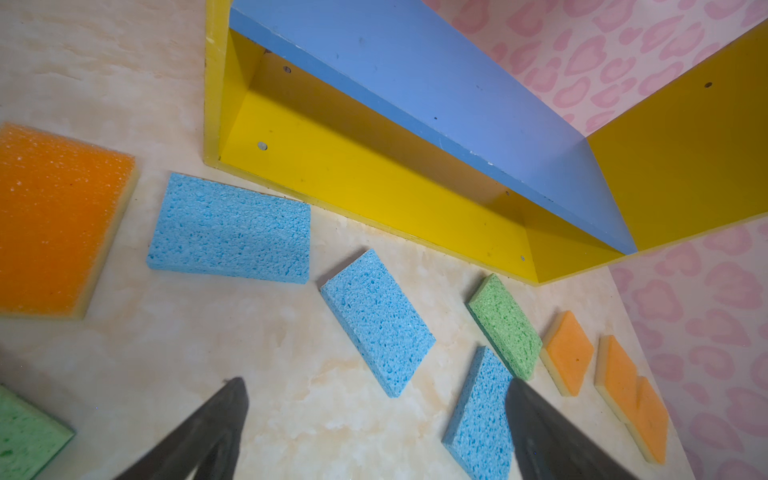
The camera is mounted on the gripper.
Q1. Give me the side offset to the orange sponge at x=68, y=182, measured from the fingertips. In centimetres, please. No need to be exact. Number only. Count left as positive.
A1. +21

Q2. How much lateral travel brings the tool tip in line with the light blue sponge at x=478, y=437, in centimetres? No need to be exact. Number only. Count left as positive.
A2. -11

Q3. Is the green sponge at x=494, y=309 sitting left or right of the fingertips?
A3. right

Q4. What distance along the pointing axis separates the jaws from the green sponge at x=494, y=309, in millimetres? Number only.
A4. 215

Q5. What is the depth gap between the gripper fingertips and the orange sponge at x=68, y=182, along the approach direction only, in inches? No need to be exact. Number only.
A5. 5

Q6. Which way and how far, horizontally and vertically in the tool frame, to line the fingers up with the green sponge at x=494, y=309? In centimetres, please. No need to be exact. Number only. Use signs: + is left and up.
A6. (-16, -15)

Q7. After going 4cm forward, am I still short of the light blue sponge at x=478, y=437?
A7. Yes.

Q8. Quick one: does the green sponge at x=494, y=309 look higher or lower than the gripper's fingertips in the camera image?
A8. Higher.

